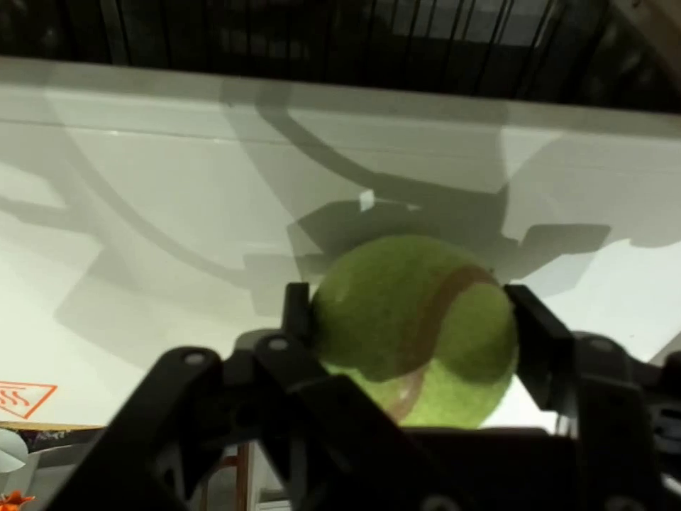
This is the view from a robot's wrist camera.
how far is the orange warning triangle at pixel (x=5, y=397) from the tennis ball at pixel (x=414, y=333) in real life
The orange warning triangle at pixel (x=5, y=397) lies at a distance from the tennis ball at pixel (x=414, y=333) of about 220 millimetres.

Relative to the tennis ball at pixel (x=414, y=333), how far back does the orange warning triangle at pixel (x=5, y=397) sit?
The depth of the orange warning triangle at pixel (x=5, y=397) exceeds that of the tennis ball at pixel (x=414, y=333) by 109 millimetres.

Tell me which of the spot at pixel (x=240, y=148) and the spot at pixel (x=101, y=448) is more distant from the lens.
Ranking the spot at pixel (x=240, y=148) and the spot at pixel (x=101, y=448) by depth, the farther comes out as the spot at pixel (x=240, y=148).

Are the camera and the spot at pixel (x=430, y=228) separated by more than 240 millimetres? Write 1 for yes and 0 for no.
0

